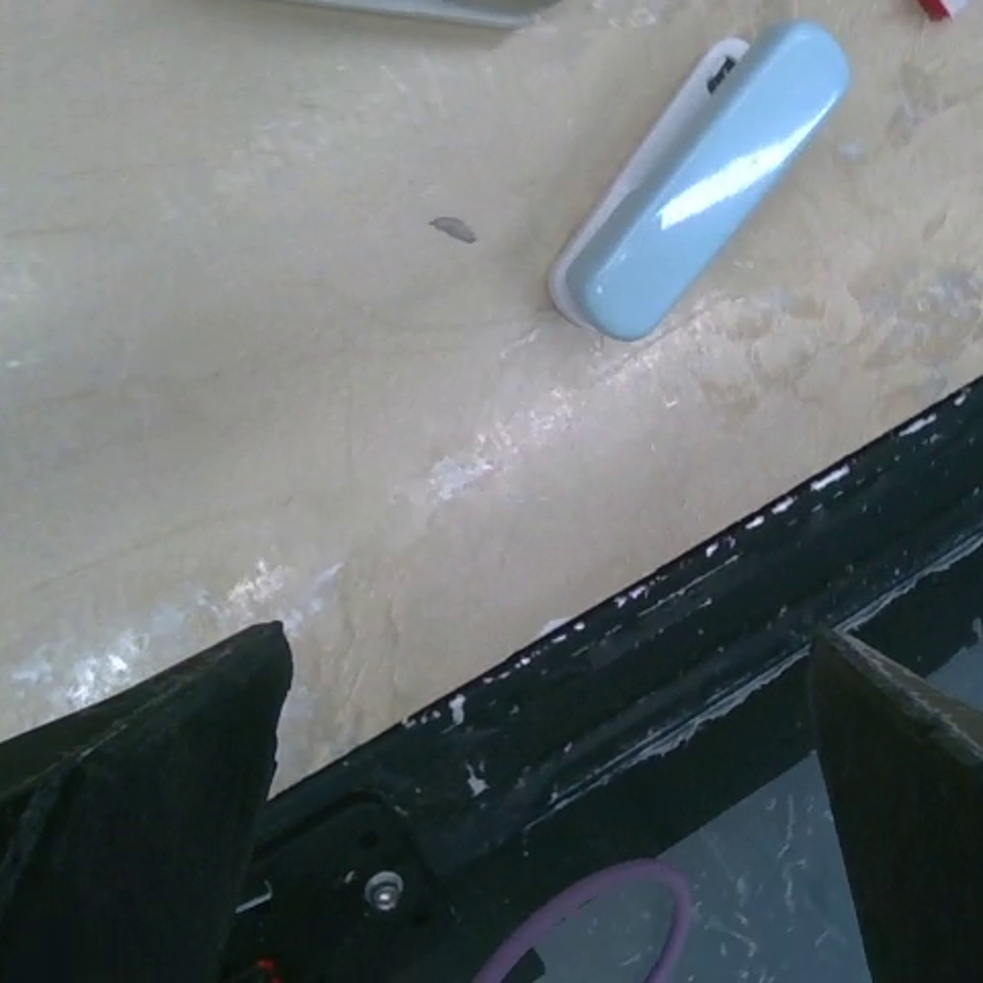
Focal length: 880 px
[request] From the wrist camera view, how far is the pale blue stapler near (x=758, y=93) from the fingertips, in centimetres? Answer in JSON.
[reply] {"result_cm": 17.6}
